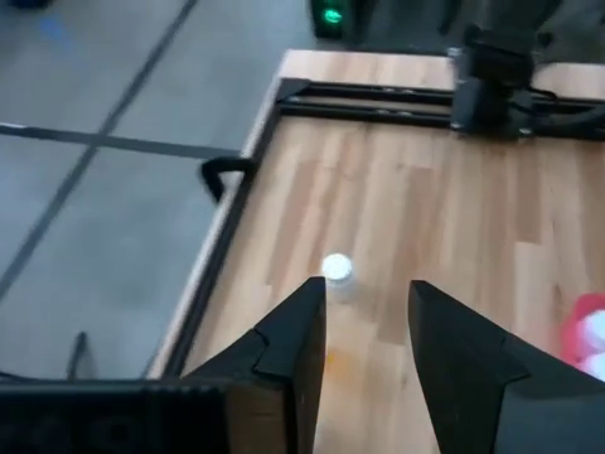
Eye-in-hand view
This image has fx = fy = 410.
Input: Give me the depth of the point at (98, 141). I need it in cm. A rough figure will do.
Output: 207
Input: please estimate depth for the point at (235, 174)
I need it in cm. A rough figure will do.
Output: 68
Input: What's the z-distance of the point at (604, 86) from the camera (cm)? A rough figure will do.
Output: 66
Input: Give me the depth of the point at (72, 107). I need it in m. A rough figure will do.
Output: 2.26
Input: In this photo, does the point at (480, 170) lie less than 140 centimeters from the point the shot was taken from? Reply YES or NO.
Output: YES.
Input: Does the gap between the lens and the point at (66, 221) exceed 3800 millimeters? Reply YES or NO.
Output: NO.
